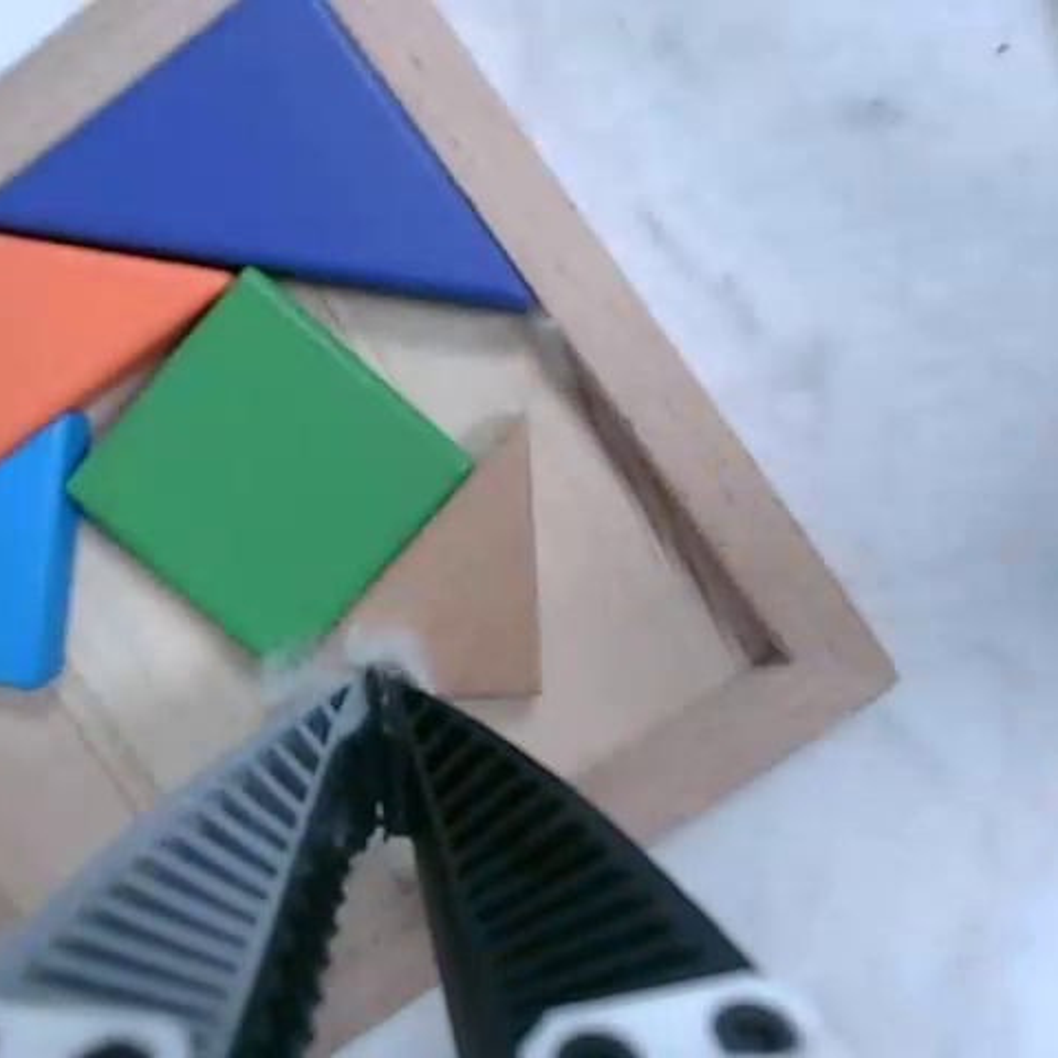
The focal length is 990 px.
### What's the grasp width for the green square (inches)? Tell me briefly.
It measures about 1.4 inches.

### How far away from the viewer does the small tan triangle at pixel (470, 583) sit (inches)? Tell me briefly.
Depth: 4.8 inches.

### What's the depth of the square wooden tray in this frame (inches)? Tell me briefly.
About 4.7 inches from the camera.

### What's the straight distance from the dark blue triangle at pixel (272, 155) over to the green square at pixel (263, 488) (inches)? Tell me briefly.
Around 1.5 inches, point to point.

